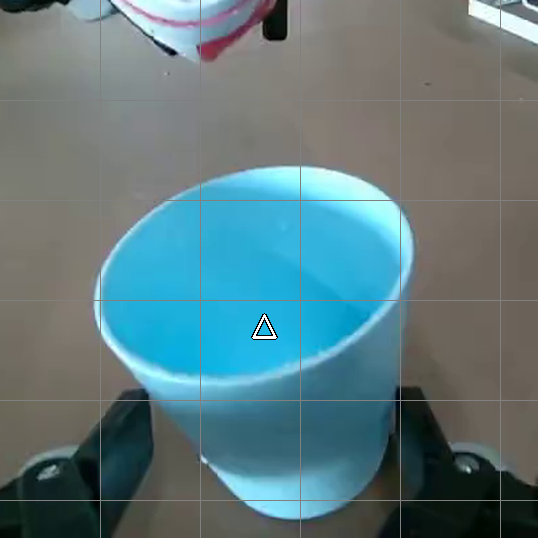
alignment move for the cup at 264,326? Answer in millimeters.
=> 5 left, then 17 up
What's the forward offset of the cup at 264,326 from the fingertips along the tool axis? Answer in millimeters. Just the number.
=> 18
